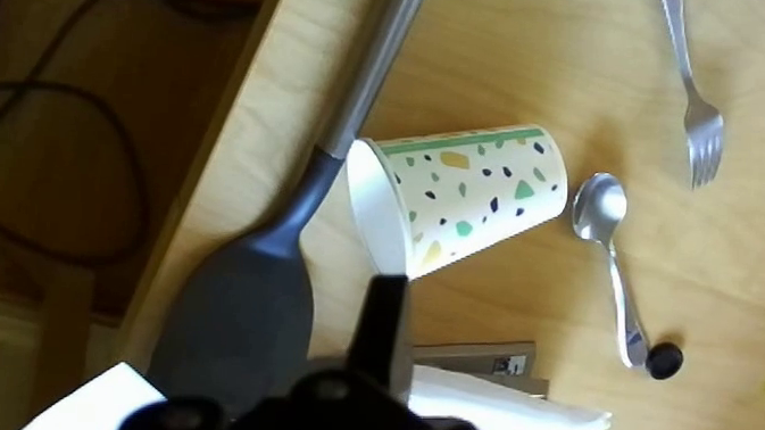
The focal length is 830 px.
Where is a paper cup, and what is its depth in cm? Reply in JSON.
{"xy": [455, 190], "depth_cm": 44.7}
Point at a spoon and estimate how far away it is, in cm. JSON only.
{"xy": [600, 204], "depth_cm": 54.8}
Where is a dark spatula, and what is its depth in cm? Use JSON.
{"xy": [232, 346], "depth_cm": 48.8}
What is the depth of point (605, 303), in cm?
61.3
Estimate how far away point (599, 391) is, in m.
0.648
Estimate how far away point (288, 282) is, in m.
0.503
